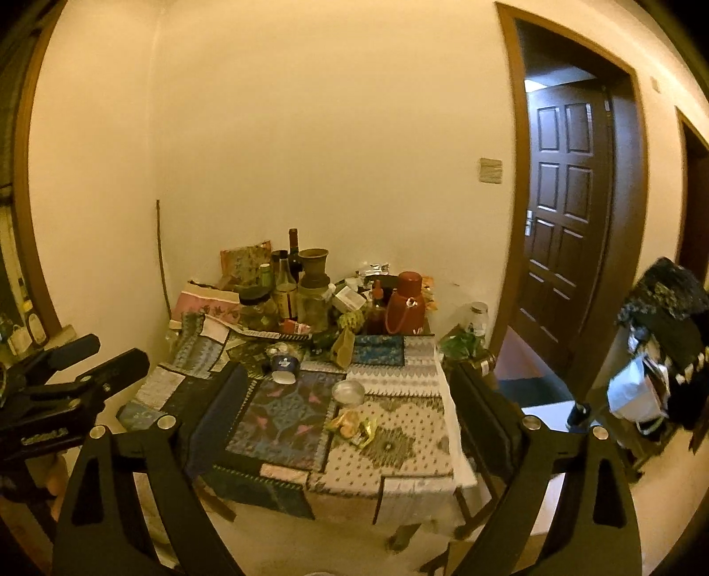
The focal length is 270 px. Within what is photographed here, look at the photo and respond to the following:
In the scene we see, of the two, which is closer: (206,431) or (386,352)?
(206,431)

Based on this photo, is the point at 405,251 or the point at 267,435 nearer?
the point at 267,435

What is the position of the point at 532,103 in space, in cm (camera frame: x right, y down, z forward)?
(135.5, -138.4, 126.6)

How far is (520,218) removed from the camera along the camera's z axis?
0.84 metres

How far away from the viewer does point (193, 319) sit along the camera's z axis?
0.74 metres

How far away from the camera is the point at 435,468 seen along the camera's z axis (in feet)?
1.26

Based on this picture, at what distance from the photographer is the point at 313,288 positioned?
2.484ft

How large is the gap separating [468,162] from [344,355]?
29.81 inches

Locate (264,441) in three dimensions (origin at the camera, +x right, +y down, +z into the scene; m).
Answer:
(-0.158, 0.286, 0.454)

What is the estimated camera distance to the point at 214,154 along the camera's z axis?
897mm

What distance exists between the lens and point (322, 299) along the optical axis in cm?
76.7

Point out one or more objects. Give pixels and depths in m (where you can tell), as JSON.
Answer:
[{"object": "dark open door", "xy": [566, 231], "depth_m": 1.294}, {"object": "tipped blue paper cup", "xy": [284, 368], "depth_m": 0.585}, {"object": "patchwork cloth", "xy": [398, 448], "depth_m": 0.435}, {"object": "round clear lid", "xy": [348, 392]}, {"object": "red thermos", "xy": [405, 306], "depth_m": 0.675}]

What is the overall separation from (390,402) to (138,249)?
118.3cm

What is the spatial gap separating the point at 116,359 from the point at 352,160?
0.91 metres

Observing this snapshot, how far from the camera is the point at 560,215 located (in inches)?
52.35

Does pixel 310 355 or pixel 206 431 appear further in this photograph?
pixel 310 355

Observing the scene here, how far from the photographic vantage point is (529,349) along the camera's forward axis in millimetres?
1737

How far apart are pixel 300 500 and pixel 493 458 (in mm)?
493
